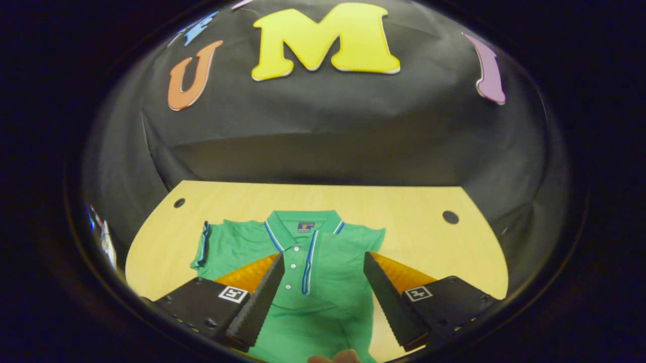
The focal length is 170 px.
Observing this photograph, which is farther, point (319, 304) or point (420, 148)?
point (420, 148)

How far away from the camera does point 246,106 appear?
12.76 inches

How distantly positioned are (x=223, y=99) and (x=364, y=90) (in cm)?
35.5

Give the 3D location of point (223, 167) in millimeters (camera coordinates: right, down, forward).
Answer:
(-311, -112, 468)

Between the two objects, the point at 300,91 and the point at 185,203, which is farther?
the point at 185,203

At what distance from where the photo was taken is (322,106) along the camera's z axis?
0.303 m

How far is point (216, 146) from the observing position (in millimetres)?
413

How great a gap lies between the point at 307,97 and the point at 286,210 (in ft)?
0.975

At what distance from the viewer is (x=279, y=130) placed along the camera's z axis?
357mm

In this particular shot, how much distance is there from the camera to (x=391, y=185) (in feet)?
1.403

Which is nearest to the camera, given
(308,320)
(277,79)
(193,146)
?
(308,320)

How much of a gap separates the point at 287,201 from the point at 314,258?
192mm

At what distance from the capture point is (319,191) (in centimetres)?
44.4

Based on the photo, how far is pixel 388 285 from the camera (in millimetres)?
85

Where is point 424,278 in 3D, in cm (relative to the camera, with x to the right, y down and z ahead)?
(7.2, 6.3, 8.5)

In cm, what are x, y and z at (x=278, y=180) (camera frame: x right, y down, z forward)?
(-11.9, -5.6, 47.6)

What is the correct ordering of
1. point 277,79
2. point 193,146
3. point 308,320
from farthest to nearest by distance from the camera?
point 193,146 → point 277,79 → point 308,320

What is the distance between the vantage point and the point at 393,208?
0.374 metres

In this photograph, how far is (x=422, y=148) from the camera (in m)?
0.327

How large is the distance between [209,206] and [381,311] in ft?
1.674

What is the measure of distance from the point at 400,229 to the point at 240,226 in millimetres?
355

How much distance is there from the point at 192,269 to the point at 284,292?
0.218 m
